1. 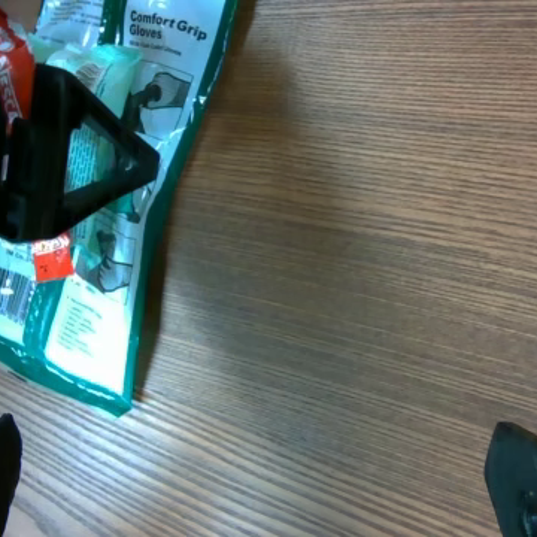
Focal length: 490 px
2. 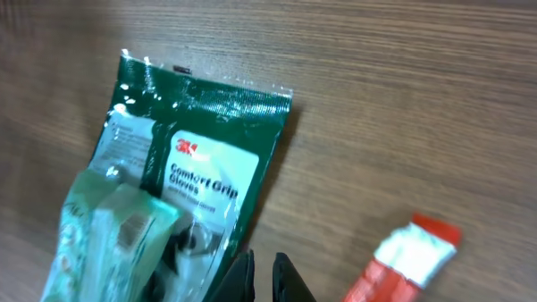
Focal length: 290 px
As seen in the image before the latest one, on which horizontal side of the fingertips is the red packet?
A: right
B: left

B

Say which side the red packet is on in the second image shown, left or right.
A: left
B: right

B

